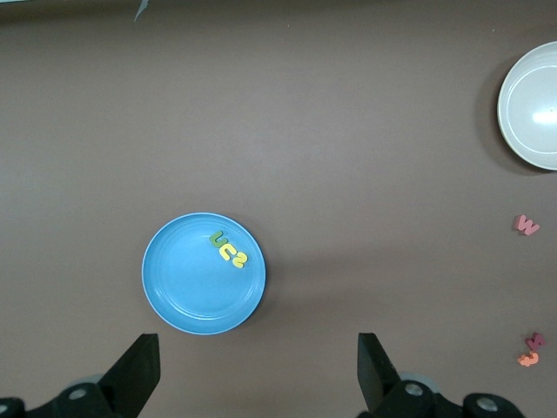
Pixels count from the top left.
[request] So is the blue plate located at (x=204, y=265) left of the fingers, or right of them?
[reply] left
[request] If we only count the gripper's forward direction, how far is the blue plate located at (x=204, y=265) from the fingertips? Measure in m.
[reply] 0.386 m
